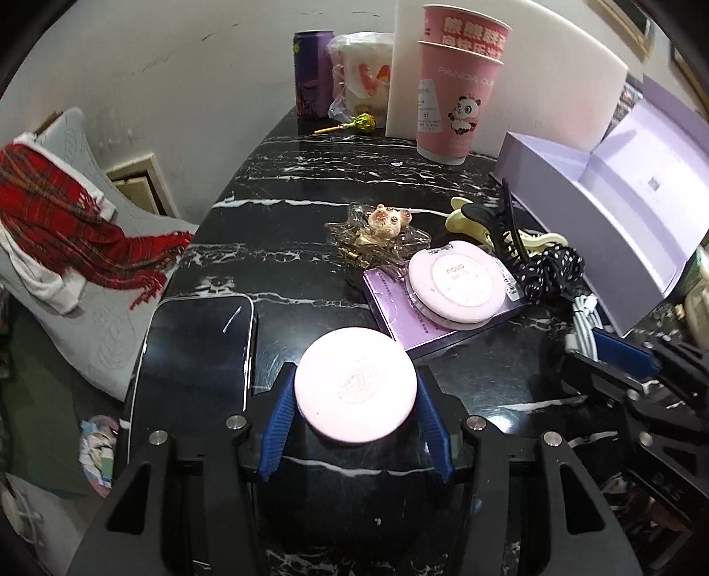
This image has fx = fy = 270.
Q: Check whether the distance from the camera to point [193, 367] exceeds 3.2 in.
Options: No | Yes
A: Yes
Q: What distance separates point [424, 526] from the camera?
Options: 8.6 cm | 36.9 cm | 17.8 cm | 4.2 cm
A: 8.6 cm
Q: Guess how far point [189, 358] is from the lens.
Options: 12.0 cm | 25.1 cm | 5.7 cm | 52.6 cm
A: 12.0 cm
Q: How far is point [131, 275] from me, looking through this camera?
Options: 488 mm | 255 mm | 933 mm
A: 488 mm
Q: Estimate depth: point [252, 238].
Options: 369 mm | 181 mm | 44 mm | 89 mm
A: 181 mm
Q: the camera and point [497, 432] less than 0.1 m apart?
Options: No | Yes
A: Yes
